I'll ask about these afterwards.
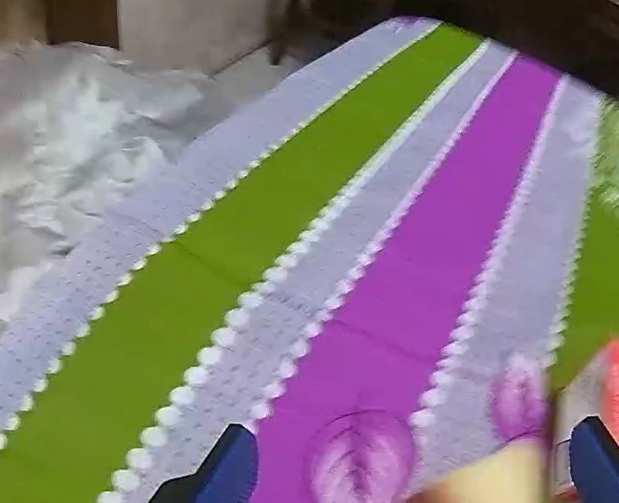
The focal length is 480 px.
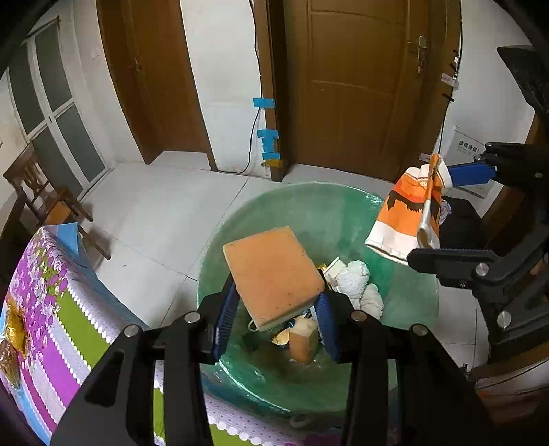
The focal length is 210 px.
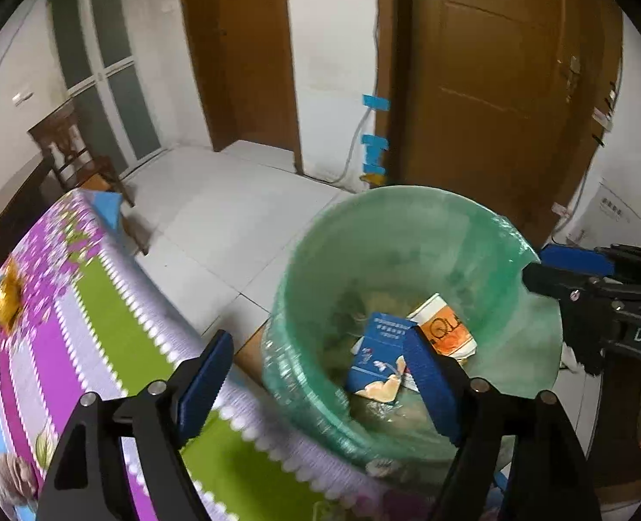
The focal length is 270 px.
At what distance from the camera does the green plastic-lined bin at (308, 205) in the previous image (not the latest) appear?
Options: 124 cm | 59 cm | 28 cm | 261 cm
28 cm
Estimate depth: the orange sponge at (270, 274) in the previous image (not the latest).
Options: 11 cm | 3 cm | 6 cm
11 cm
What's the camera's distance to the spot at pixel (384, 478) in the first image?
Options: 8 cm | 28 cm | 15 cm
15 cm
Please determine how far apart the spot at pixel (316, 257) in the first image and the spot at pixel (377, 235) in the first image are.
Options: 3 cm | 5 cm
3 cm
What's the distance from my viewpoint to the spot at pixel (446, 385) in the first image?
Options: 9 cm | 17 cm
17 cm
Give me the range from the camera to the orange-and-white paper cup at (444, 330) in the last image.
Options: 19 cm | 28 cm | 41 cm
28 cm
